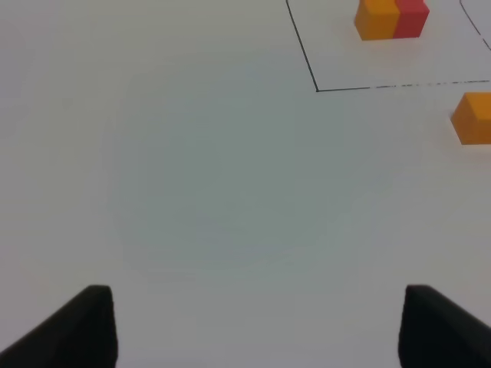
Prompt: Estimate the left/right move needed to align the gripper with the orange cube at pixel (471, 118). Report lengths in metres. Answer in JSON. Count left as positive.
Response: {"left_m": -0.222}

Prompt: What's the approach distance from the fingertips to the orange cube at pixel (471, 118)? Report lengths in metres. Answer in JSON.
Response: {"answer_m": 0.359}

